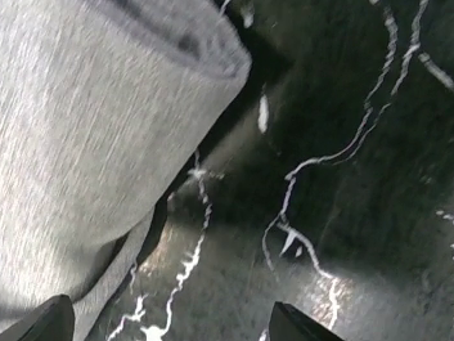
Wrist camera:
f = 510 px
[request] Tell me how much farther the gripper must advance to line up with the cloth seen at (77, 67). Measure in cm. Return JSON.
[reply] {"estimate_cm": 3.5}
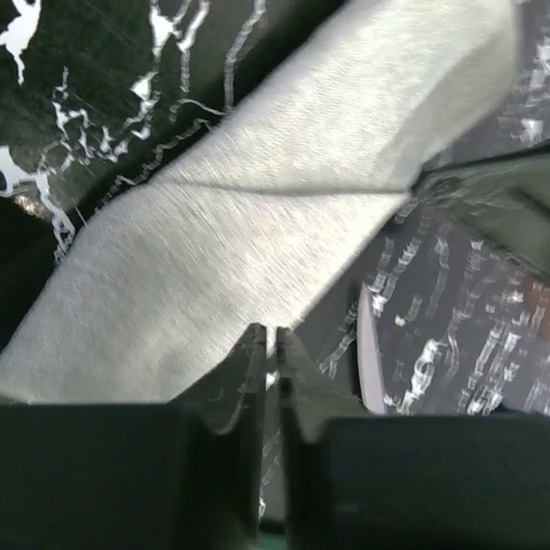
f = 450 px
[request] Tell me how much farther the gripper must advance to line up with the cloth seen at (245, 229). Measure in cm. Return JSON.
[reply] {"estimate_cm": 3.3}
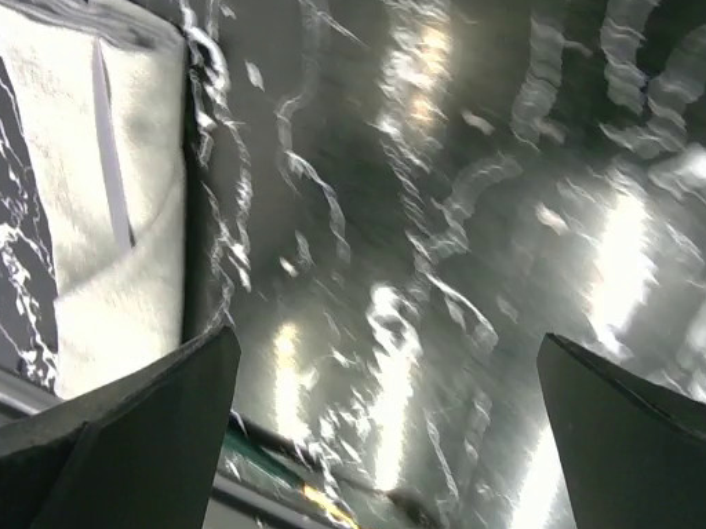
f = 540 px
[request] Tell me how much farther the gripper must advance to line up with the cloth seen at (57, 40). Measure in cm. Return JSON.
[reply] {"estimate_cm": 15.2}
